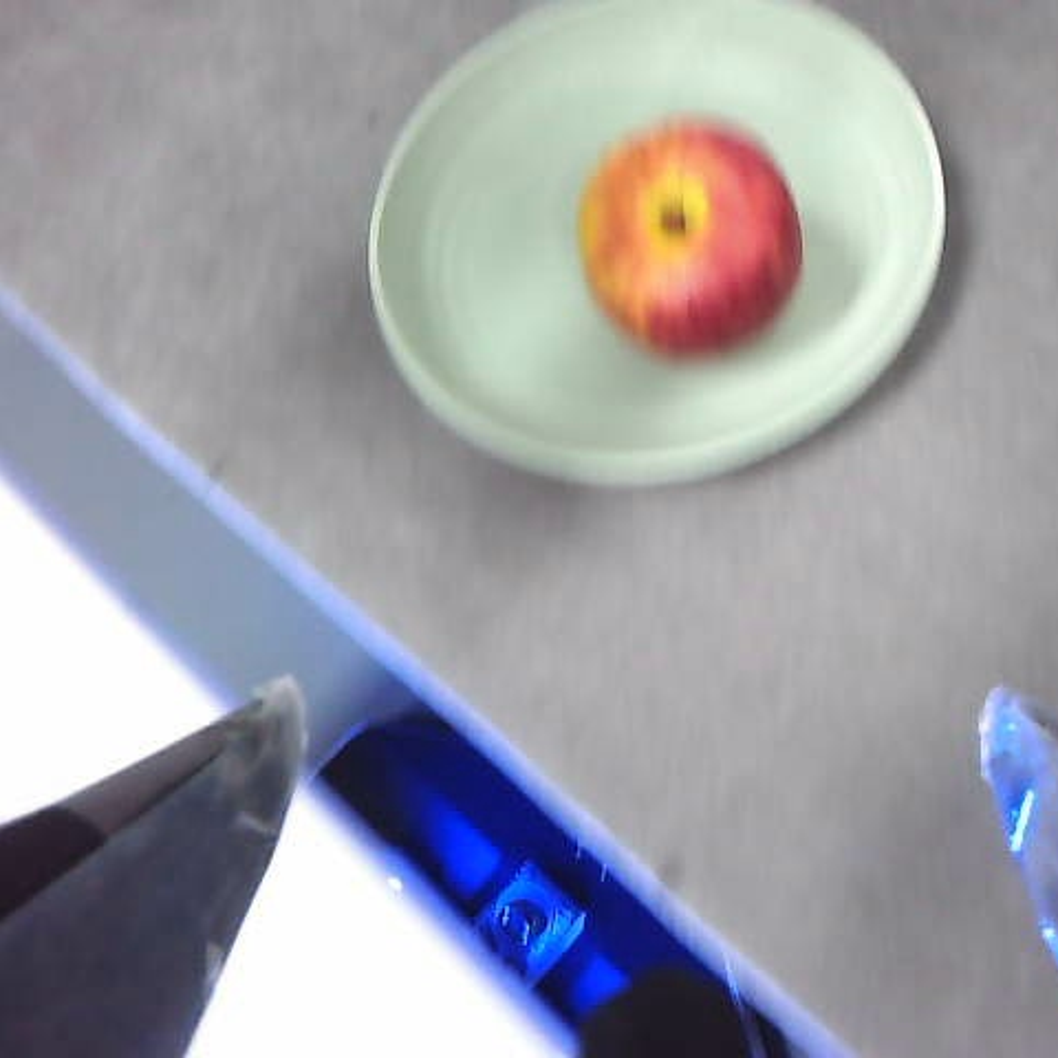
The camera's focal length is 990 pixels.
The apple has a width of 6.6 cm.
Measured from the camera, the green plate is 36.3 cm away.
